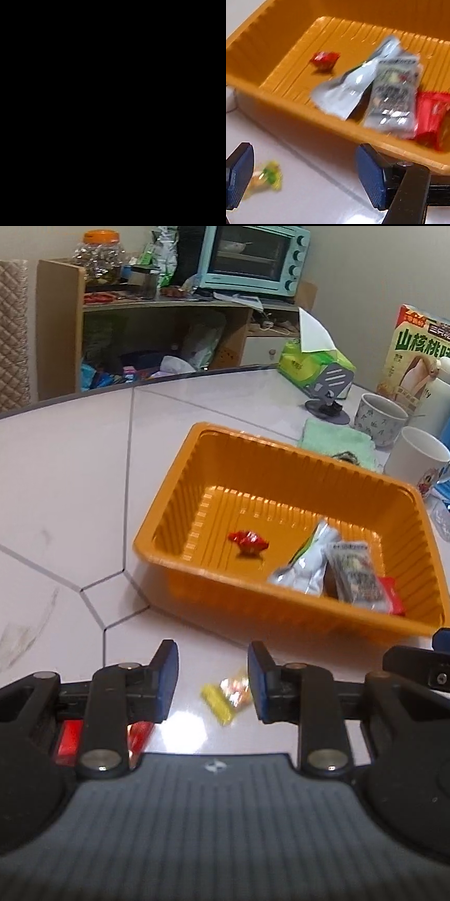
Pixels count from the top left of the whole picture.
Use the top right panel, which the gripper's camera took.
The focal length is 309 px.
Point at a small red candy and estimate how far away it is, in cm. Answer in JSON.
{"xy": [323, 60], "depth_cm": 34.6}
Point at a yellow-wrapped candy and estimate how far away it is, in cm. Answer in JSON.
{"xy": [265, 176], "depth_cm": 27.7}
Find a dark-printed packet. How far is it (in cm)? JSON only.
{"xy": [392, 103], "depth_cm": 25.4}
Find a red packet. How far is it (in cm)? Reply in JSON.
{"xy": [432, 116], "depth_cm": 24.6}
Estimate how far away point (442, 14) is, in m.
0.32
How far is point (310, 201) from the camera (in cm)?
26.0
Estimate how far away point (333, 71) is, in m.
0.36
